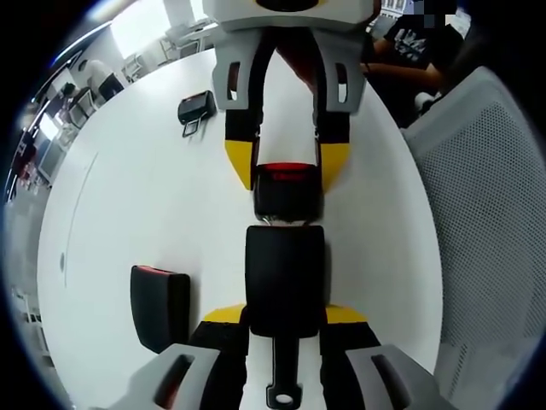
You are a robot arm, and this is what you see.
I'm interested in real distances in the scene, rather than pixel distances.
How far do you reckon the spot at pixel (350, 291) is from the spot at pixel (357, 118)?
=> 0.193 m
I want to know how far the spot at pixel (306, 108) is from the camera.
=> 0.190 m
Find the depth of the spot at pixel (350, 291).
=> 0.122 m
Which of the spot at pixel (407, 187) and the spot at pixel (329, 314) is the camera farther from?
=> The spot at pixel (407, 187)
Is the distance from the camera to the spot at pixel (241, 293) smaller than the distance from the camera to the spot at pixel (412, 132)?
=> Yes
Tell me how far it is between the spot at pixel (329, 314) and the spot at pixel (306, 108).
=> 0.212 m
Checking: how far is the spot at pixel (241, 293) from the spot at pixel (412, 132)?
=> 0.269 m
Estimate how far from the lens the spot at pixel (357, 118) is.
=> 0.183 m
